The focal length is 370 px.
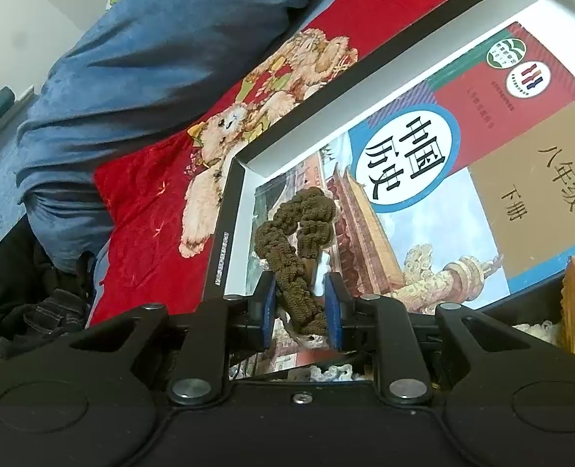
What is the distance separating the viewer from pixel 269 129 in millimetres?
312

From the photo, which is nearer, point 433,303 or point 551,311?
point 551,311

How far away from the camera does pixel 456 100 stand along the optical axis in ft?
0.670

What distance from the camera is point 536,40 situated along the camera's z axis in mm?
169

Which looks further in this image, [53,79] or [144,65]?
[53,79]

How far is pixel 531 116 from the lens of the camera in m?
0.157

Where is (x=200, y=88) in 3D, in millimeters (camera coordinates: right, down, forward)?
(-155, -251, 599)

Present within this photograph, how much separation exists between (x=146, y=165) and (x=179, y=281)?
1.077 feet

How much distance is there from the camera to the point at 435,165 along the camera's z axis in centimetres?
19.7

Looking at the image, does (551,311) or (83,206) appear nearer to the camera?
(551,311)

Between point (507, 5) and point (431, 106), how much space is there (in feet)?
0.335

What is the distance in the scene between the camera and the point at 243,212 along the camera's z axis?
315 millimetres

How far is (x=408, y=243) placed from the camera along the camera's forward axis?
188 millimetres

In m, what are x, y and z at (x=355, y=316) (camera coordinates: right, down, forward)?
(0.018, 0.023, 0.099)

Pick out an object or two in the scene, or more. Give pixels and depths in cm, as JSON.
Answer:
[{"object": "brown knitted scrunchie", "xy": [299, 244], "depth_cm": 15.7}, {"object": "textbook", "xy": [477, 187], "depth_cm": 16.9}]

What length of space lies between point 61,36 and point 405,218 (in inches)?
58.81

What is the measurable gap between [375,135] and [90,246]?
0.658 m

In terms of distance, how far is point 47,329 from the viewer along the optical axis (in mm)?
564
